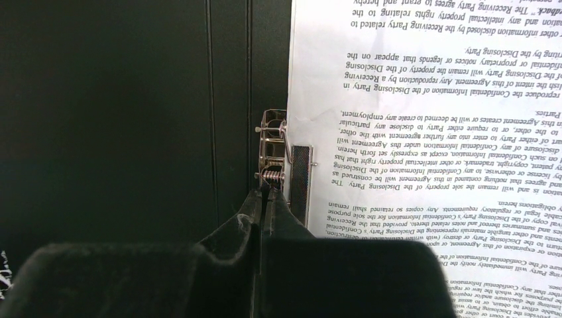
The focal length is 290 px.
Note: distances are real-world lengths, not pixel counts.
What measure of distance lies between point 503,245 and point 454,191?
43 mm

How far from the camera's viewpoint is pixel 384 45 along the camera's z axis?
140 mm

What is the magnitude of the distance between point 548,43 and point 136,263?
0.608 feet

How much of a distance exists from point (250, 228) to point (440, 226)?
0.401 feet

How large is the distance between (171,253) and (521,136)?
177mm

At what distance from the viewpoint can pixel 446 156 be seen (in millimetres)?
152

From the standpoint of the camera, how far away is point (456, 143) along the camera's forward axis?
149 mm

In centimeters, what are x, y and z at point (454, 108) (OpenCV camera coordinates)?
(8.8, -2.7, 14.5)

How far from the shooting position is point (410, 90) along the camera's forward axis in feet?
0.474

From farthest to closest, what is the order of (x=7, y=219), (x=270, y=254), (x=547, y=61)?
(x=7, y=219)
(x=547, y=61)
(x=270, y=254)

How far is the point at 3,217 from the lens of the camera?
0.627ft

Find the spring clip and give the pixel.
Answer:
(273,156)

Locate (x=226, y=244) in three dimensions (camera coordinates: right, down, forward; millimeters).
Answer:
(-15, 22, 78)

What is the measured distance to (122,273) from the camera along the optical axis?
0.101ft

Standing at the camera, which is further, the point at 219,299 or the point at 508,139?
the point at 508,139

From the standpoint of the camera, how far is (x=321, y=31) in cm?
14.2

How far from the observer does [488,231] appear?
159mm
